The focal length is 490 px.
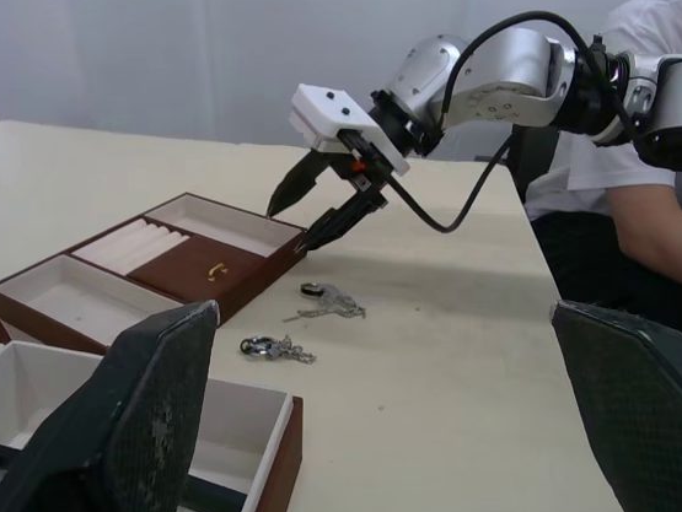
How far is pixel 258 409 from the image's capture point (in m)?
0.252

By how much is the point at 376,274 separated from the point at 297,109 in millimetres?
177

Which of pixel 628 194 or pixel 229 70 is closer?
pixel 628 194

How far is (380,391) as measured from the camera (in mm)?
330

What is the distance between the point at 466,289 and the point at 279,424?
25.6cm

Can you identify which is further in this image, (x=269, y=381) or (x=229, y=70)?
(x=229, y=70)

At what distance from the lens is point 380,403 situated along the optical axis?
12.59 inches

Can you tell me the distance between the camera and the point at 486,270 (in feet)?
1.521

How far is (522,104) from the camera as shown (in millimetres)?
342

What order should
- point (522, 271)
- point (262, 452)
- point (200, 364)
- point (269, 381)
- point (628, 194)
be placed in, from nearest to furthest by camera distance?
1. point (200, 364)
2. point (262, 452)
3. point (269, 381)
4. point (522, 271)
5. point (628, 194)

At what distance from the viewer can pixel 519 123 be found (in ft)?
1.180

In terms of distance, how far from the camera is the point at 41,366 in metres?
0.276

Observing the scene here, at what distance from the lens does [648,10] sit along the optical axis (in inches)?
27.03

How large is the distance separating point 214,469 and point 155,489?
219 millimetres

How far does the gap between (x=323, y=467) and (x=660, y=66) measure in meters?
0.350

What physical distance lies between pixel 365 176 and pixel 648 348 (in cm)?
31.2

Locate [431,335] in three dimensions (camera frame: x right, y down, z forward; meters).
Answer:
(0.071, 0.063, 0.382)

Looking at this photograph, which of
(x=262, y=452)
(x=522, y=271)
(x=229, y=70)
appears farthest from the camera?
(x=229, y=70)

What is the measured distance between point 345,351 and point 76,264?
26.1 centimetres

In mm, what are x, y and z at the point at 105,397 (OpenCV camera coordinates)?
(-31, 18, 62)

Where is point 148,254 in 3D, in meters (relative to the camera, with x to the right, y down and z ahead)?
(-0.185, -0.001, 0.466)

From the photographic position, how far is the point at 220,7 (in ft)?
2.933

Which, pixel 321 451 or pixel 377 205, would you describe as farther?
pixel 377 205
